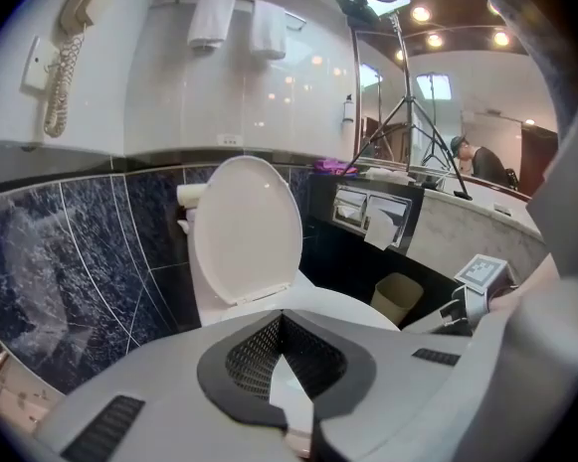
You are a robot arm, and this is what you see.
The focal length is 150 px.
From where this photo was taken, how far away is the lid @ (249,225) (inches)?
=> Around 17.7in.
Is point (316,250) or is point (253,190) the farther one from the camera?
=> Point (316,250).
what depth is point (170,219) at
Answer in inches.
=> Around 19.3in.
The waste bin @ (398,296) or point (293,201), which one's closer?
=> Point (293,201).
Give an estimate of the distance between point (170,219) and point (265,220). Answer in inches.
=> Around 15.2in.
how far the lid @ (249,225) from the waste bin @ (398,296)
Answer in inches.
=> Around 35.8in.
Point (316,250) from point (293,201), distance (inches)?
=> Around 22.6in.
